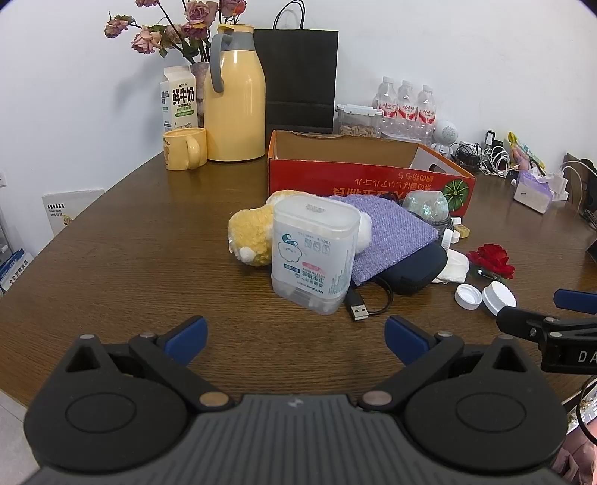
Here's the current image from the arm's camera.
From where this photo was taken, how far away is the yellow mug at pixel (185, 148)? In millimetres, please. 500 millimetres
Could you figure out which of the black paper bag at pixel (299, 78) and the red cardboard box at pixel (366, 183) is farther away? the black paper bag
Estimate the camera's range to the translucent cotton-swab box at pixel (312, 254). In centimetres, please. 20.3 centimetres
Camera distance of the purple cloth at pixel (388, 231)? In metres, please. 0.274 metres
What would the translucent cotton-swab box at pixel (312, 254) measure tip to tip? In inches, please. 3.7 inches
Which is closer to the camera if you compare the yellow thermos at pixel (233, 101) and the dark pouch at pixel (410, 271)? the dark pouch
